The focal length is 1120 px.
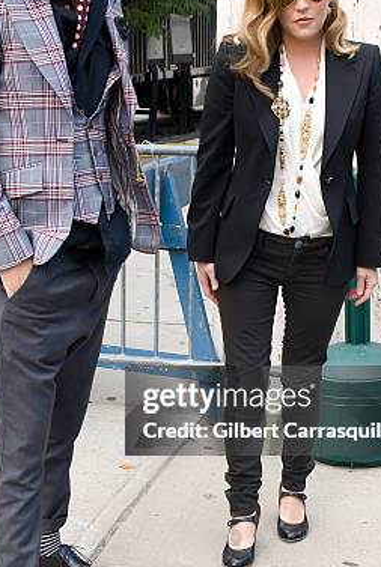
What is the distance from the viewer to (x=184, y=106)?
17548 mm

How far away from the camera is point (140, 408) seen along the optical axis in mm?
5184

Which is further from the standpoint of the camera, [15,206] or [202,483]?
[202,483]

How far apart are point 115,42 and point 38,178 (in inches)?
18.3

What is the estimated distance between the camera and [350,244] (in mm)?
3577

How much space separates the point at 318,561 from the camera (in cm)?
373

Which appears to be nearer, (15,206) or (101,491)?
(15,206)

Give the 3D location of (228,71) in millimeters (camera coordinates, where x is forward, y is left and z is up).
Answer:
(3460, -117, 661)

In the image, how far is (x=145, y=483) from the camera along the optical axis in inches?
172

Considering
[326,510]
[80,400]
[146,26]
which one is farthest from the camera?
[146,26]

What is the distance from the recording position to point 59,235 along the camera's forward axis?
286 centimetres

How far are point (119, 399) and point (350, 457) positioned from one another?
132cm

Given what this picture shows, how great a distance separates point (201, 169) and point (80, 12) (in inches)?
31.8

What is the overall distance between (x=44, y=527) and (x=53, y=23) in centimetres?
153

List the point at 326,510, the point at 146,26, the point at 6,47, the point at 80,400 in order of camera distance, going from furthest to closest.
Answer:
the point at 146,26 > the point at 326,510 > the point at 80,400 > the point at 6,47

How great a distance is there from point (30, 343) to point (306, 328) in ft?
3.63

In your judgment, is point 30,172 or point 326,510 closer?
point 30,172

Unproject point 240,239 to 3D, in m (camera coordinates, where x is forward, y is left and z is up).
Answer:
(3.54, -0.16, 0.14)

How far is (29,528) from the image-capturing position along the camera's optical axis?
9.78 feet

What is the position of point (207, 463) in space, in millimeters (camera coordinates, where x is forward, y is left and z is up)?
(4546, -67, -732)

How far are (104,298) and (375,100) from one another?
1108mm

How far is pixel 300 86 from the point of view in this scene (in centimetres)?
349

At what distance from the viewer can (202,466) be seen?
451 centimetres
